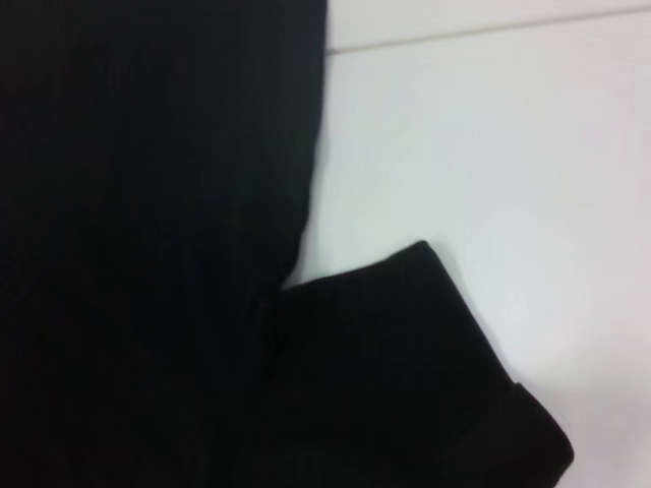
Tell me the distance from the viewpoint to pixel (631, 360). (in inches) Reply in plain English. Pixel (631, 360) has a depth from the camera of 10.4 inches.
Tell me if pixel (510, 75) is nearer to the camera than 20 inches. Yes.
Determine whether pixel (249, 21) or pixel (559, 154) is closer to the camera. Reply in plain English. Of pixel (559, 154) and pixel (249, 21), the one nearer the lens is pixel (559, 154).
